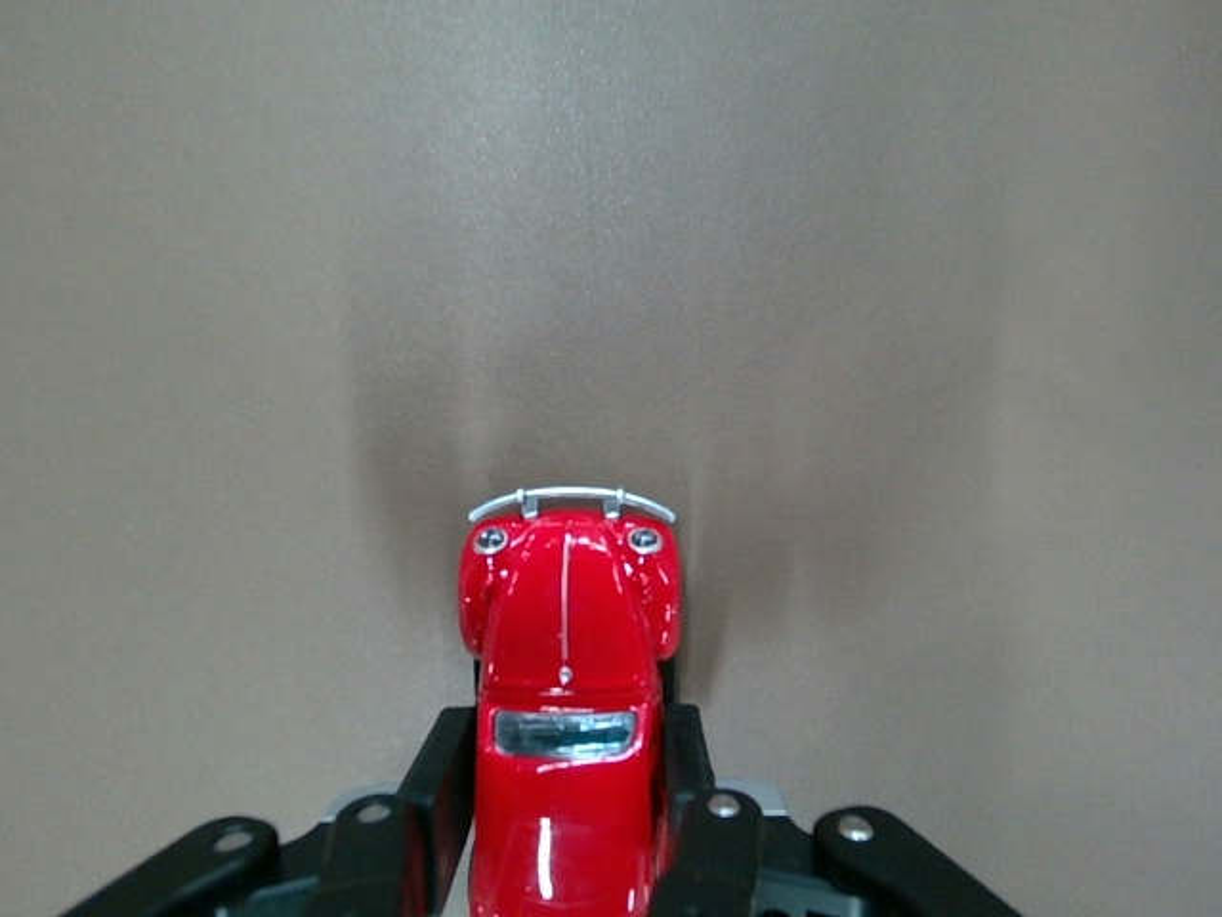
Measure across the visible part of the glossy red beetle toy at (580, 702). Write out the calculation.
True size ≈ 3.4 cm
Edges: (478, 702), (661, 702)
Apparent size = 661 - 478 = 183 px
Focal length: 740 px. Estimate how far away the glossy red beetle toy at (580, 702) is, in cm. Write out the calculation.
Distance from the camera = focal length · true size / apparent size = 740 · 3.4 / 183 = 13.7 cm
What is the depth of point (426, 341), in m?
0.155
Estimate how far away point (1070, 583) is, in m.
0.160
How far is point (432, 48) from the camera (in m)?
0.148
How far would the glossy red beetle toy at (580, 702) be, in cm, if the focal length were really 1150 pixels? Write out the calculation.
Distance from the camera = focal length · true size / apparent size = 1150 · 3.4 / 183 = 21.4 cm
